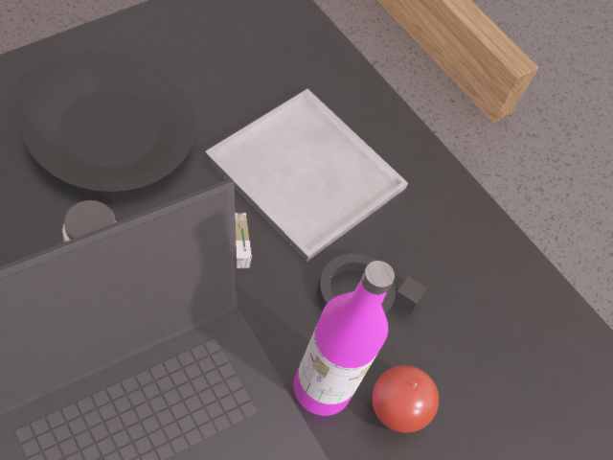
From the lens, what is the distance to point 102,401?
3.497 feet

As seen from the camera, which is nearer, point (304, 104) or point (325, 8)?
point (304, 104)

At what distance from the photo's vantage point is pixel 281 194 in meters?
1.28

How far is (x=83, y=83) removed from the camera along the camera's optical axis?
4.323ft

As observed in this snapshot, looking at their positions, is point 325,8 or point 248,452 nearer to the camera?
point 248,452

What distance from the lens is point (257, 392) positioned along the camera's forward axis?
3.632 feet

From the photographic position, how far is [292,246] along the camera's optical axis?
4.073ft

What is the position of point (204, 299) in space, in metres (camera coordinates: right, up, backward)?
(-0.128, -0.087, -1.113)

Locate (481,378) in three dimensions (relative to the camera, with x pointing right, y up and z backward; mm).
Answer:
(234, -198, -1186)

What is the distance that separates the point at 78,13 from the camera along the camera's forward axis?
2.50m

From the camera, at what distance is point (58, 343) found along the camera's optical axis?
1.01m

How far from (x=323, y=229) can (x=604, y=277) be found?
52.33 inches

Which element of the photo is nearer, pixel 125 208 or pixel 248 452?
pixel 248 452

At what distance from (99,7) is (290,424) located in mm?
1778

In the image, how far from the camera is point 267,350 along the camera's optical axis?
115.3 cm

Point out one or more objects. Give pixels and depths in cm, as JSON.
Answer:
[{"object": "tray", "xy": [306, 172], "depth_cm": 131.1}, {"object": "cube", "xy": [409, 294], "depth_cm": 119.9}]

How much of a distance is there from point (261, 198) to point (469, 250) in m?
0.31

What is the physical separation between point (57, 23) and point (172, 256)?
165.4 cm
